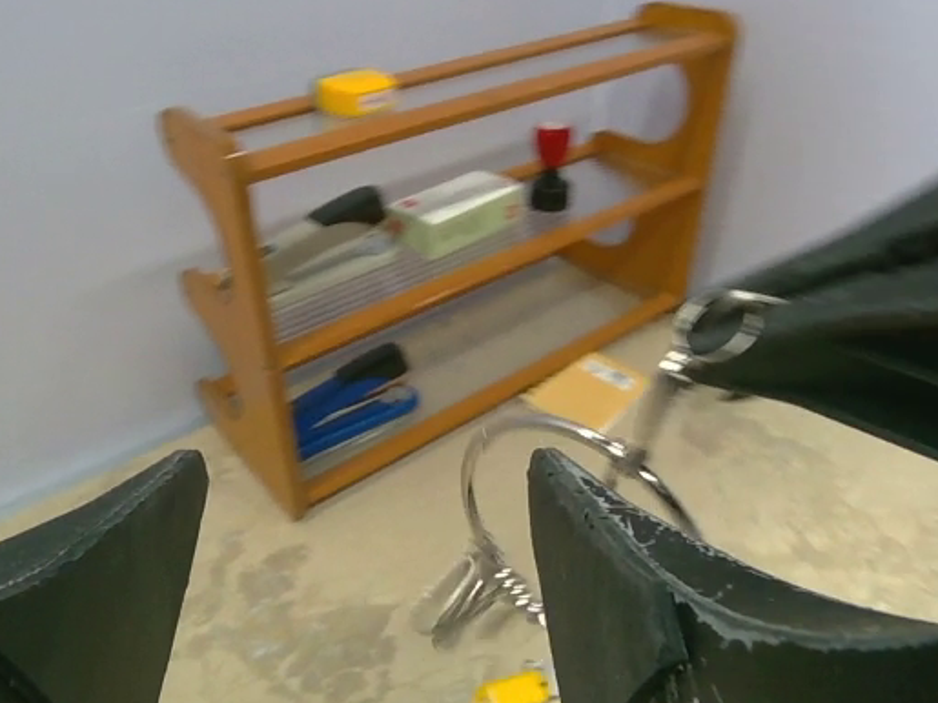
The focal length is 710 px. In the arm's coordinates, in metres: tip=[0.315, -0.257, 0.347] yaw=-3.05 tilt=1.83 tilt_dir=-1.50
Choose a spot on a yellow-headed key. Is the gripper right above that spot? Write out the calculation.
Yellow-headed key: at (516, 692)
Where the gripper would land: below the image
Offset right in the image: about 0.065 m
Offset up in the image: about 0.140 m
Image right, in the arm's axes = (cos(yaw), sin(yaw)) = (cos(-3.05), sin(-3.05)) = (-0.996, -0.091)
Image up, in the arm's axes = (-sin(yaw), cos(yaw)) = (0.091, -0.996)
Move = offset right * image right + offset up * image up = 0.065 * (-0.996, -0.091) + 0.140 * (0.091, -0.996) = (-0.052, -0.145) m
Goal = tip + move = (0.315, -0.257) + (-0.052, -0.145) = (0.263, -0.402) m
Length of the move = sqrt((-0.052)^2 + (-0.145)^2) = 0.154 m
Lined up (within 0.02 m)? 0.154 >= 0.02, so no
